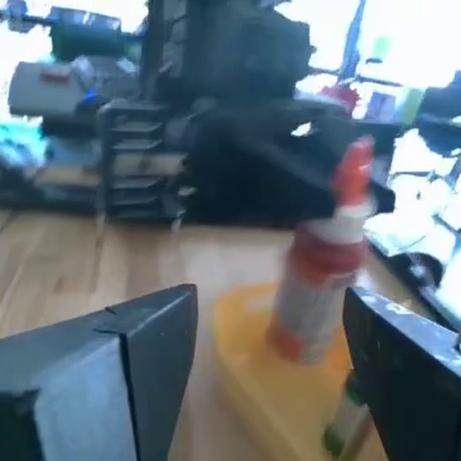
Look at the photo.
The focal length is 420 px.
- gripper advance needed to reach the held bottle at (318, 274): 65 mm
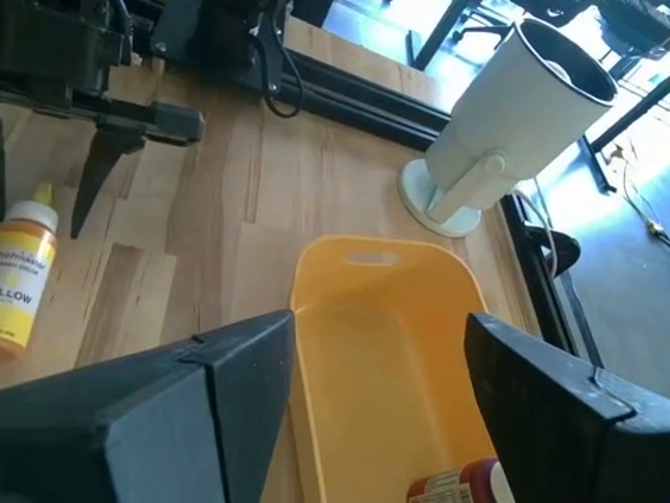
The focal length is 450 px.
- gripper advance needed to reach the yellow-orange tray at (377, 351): 215 mm
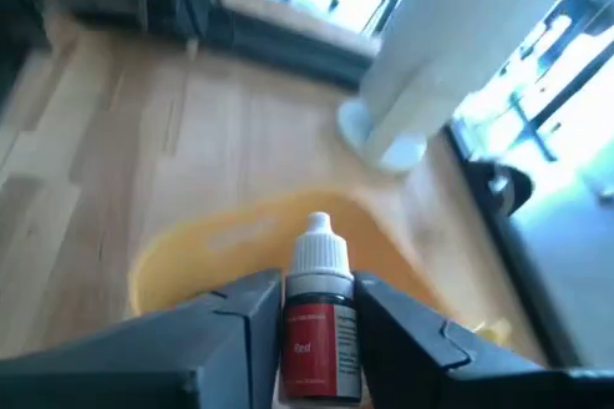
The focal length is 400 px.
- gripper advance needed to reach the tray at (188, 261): 87 mm
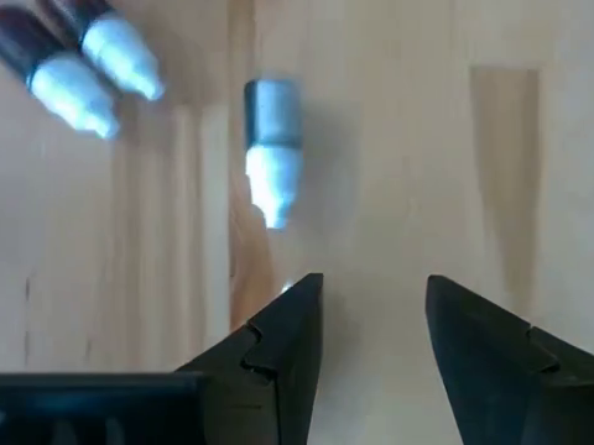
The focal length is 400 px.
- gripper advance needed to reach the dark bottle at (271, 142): 34 mm
